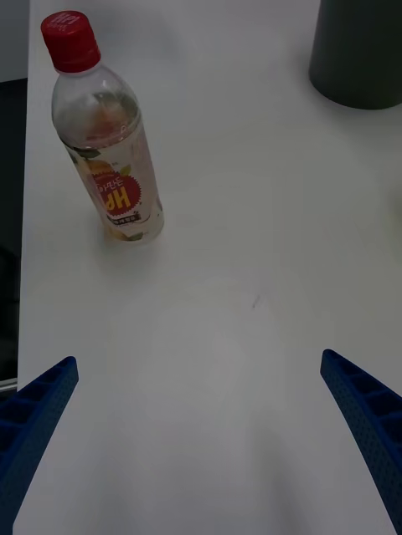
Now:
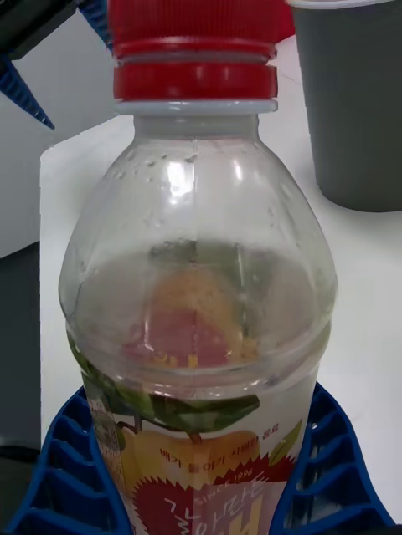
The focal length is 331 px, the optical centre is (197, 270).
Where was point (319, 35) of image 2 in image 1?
out of view
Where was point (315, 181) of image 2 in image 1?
[307, 66]
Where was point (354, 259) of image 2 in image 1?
[317, 136]
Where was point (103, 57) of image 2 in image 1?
out of view
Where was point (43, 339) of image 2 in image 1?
[29, 141]
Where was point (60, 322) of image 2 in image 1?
[48, 129]
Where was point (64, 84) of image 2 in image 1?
out of view
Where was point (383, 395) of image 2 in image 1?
[303, 228]
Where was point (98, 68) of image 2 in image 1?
out of view
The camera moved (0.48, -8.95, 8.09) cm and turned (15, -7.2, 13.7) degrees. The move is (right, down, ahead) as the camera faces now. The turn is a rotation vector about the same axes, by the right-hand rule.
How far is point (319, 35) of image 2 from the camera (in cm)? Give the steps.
In image 1: out of view, so can't triangulate
Depth ≈ 28.2 cm
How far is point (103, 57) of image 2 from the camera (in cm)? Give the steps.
In image 1: out of view, so can't triangulate
Depth ≈ 120.9 cm
